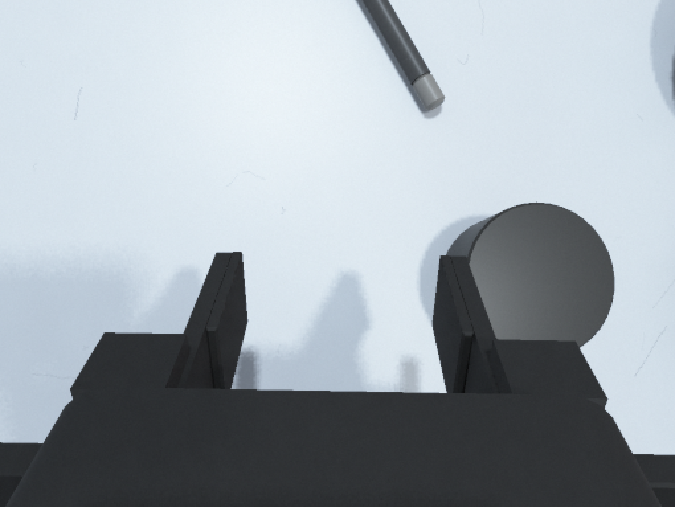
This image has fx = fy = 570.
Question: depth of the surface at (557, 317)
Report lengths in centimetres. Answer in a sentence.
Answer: The distance from the camera to the surface at (557, 317) is 15.8 centimetres.

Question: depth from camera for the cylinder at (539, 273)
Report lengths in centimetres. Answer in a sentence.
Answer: The camera is separated from the cylinder at (539, 273) by 15.9 centimetres.

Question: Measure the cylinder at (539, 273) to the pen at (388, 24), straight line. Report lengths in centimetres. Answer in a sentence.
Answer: distance from the cylinder at (539, 273) to the pen at (388, 24) is roughly 9.2 centimetres

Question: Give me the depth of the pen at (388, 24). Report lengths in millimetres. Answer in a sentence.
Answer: The range from the camera to the pen at (388, 24) is 183 millimetres.

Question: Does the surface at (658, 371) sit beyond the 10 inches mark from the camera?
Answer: No

